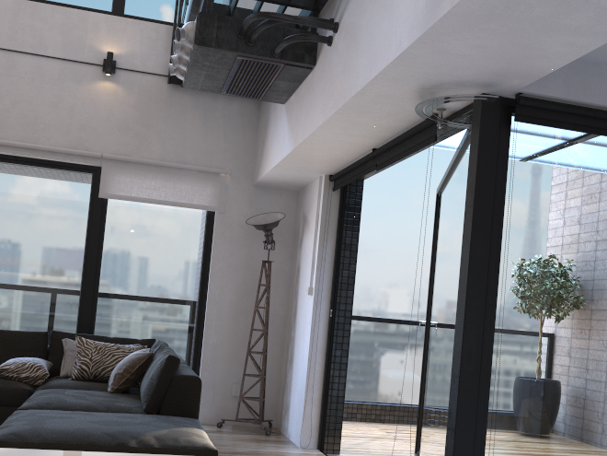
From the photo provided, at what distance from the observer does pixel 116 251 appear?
687cm

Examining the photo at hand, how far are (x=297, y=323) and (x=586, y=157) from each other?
3.26 m

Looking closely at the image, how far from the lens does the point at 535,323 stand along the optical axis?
12.1 ft

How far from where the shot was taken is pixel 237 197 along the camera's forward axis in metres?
7.04

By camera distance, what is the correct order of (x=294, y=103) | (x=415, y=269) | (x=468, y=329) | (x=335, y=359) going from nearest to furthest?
(x=468, y=329), (x=294, y=103), (x=335, y=359), (x=415, y=269)

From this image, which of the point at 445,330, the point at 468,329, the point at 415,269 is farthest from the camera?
the point at 415,269

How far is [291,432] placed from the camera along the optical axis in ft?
20.8

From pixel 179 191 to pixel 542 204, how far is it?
3.84 m

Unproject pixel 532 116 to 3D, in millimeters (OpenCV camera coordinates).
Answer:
(1031, -502, 3667)

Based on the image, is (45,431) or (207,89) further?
(207,89)

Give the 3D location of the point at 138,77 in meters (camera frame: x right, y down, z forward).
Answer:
(-1.36, -1.24, 6.95)

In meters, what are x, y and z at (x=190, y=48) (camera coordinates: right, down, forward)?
(-0.68, -1.09, 5.09)

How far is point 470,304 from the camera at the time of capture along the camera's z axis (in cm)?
359

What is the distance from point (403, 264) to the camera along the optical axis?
145 feet

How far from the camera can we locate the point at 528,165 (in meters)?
3.75

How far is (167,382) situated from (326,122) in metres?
1.71

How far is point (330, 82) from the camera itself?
4.49m

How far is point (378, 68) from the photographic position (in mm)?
3576

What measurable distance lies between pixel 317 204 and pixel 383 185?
127 feet

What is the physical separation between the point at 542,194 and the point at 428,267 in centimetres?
4064

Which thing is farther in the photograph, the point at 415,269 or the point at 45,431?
the point at 415,269

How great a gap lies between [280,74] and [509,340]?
2.35m

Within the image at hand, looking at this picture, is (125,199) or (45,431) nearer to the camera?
(45,431)
